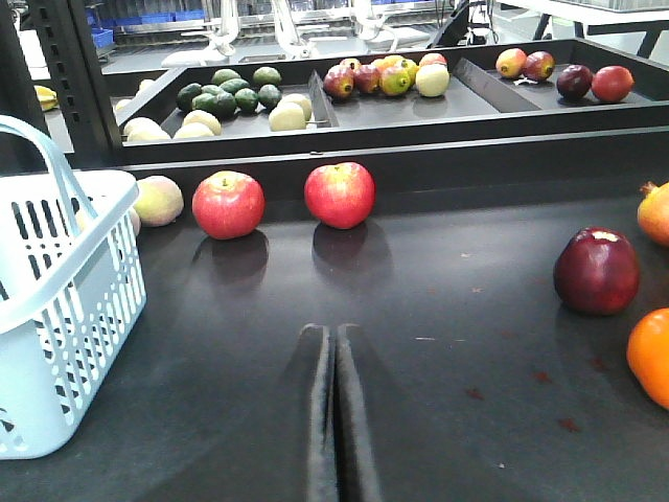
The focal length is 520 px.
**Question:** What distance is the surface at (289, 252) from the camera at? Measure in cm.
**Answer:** 69.4 cm from the camera.

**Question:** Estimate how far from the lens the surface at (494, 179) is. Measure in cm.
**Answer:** Roughly 83.1 cm from the viewpoint.

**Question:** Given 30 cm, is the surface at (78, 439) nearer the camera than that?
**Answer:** Nope.

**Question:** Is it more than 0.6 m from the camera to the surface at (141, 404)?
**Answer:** Nope.

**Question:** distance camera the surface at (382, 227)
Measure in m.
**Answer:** Close to 0.739 m.

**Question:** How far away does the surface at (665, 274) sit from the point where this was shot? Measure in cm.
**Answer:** Its depth is about 58.9 cm.

